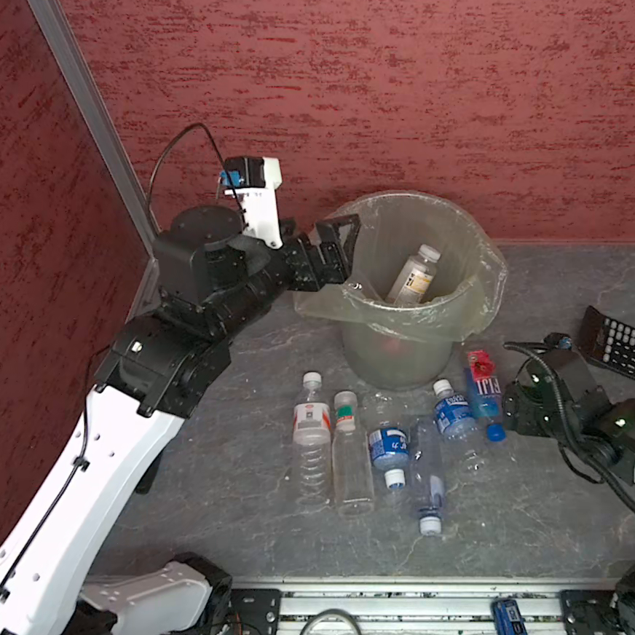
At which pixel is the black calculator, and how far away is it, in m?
(603, 341), 1.041 m
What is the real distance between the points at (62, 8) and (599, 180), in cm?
104.7
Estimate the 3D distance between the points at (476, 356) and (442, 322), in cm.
22.2
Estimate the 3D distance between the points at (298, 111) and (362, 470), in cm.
66.2
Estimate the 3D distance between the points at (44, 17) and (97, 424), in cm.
77.9
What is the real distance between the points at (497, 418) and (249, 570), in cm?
47.2
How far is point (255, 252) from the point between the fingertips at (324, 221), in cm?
12.3
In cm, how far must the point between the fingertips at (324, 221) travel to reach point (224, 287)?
20.2
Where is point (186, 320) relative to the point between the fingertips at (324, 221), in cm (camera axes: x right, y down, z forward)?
-10.2, 10.9, -16.6
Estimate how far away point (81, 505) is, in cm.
39.2
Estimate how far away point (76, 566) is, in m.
0.399
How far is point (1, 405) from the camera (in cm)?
78.1
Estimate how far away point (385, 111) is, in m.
1.000
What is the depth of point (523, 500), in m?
0.871
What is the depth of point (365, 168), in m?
1.099
